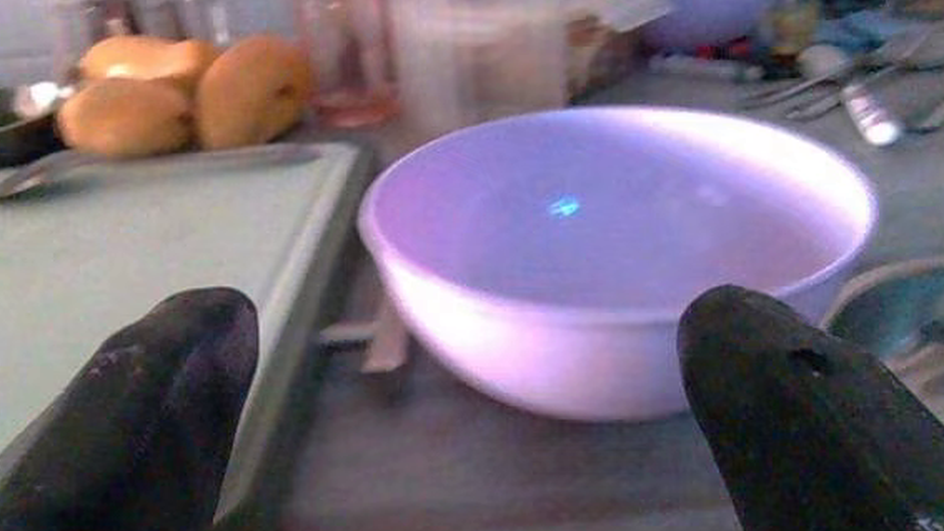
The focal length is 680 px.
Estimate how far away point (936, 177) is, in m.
0.310
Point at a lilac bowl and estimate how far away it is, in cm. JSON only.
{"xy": [610, 253], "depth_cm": 24.1}
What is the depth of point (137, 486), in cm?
6.2
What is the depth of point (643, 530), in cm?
16.6
